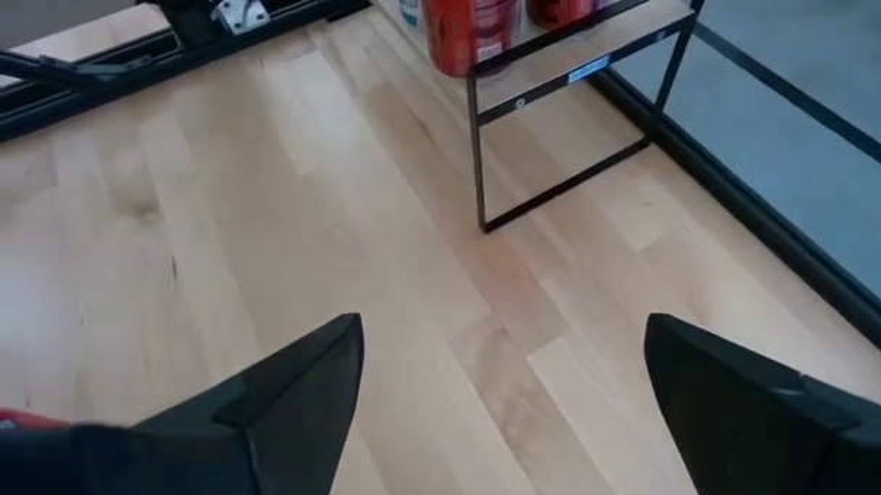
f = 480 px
Prompt: fingers -> the red can at pixel (469,23): lateral, vertical, depth? (Unit: centimeters)
Response: Left 0.9 centimetres, up 9.2 centimetres, forward 23.2 centimetres.

